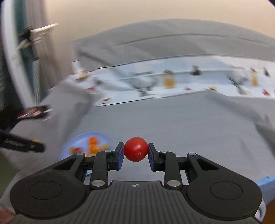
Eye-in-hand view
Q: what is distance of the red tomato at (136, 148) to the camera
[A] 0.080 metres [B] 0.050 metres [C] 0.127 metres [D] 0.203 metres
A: C
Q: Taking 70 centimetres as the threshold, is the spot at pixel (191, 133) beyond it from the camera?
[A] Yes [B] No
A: B
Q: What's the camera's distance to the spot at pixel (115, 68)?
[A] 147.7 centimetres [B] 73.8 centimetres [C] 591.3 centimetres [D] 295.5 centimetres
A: B
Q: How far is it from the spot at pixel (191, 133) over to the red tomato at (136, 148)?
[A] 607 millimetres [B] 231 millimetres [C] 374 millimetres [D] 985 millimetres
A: C
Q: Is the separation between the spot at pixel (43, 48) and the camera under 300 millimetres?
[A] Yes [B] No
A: B
